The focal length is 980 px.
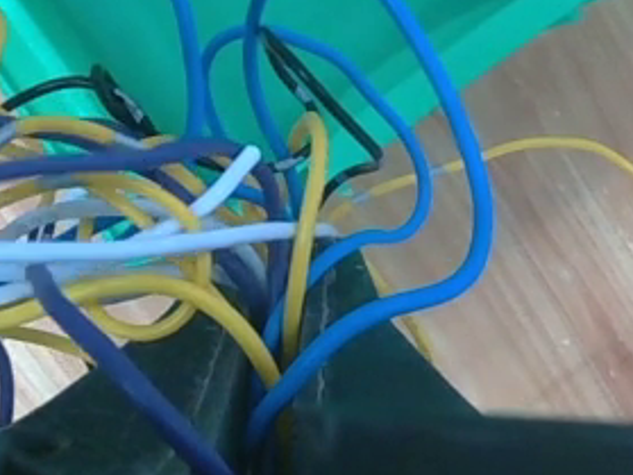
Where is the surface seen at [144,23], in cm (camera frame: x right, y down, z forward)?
(-5.5, -6.8, 30.6)

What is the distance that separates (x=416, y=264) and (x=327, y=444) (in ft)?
0.939

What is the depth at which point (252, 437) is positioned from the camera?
92mm

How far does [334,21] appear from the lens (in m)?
0.308

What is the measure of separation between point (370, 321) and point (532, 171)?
22.8 centimetres

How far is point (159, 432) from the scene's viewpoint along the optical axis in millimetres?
78

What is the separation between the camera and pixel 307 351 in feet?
0.322

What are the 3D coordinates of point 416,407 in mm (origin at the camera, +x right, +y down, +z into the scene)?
(8, 14, 84)

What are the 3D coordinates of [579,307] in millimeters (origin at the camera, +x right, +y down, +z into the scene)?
(87, 23, 327)

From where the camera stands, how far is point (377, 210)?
319 millimetres

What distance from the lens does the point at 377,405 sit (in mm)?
85

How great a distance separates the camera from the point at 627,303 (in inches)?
12.89

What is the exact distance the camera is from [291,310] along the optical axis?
11.0cm

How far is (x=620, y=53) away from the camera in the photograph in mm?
318
